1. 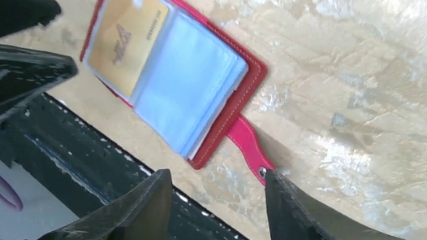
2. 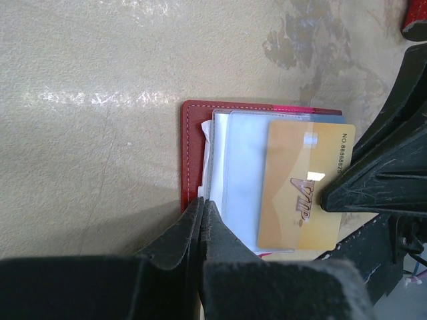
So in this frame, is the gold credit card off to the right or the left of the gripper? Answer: Right
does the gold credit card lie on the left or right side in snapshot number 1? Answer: Left
